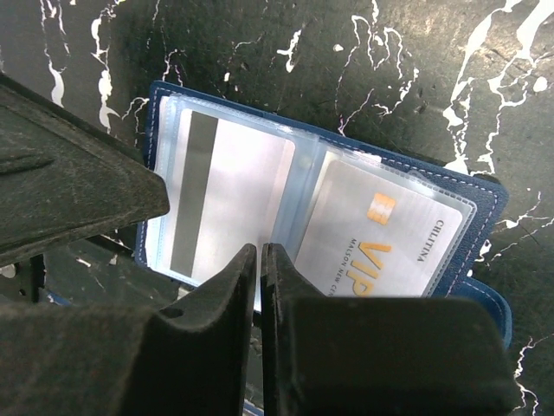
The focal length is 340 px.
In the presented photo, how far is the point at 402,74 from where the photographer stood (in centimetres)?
13.0

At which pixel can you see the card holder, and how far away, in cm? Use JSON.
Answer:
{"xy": [307, 186], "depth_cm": 14.5}

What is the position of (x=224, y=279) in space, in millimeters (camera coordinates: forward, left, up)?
(100, 16, -20)

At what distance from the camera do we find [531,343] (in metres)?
0.145

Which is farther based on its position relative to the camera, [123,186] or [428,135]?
[428,135]

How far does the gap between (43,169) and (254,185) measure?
8.1cm

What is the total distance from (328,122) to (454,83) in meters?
0.049

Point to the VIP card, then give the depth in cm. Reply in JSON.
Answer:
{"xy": [389, 234], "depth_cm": 13.5}

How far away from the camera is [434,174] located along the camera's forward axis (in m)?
0.129

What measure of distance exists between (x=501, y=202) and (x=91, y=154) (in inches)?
5.58

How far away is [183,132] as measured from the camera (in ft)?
0.504

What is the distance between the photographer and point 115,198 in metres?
0.101

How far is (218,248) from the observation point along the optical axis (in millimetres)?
169

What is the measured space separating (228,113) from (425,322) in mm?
130

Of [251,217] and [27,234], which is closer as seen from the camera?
[27,234]

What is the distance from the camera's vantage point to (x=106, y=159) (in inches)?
3.85

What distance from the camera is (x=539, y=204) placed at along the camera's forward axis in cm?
12.8

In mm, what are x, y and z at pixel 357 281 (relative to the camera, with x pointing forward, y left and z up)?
(145, -34, -30)

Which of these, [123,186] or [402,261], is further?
[402,261]
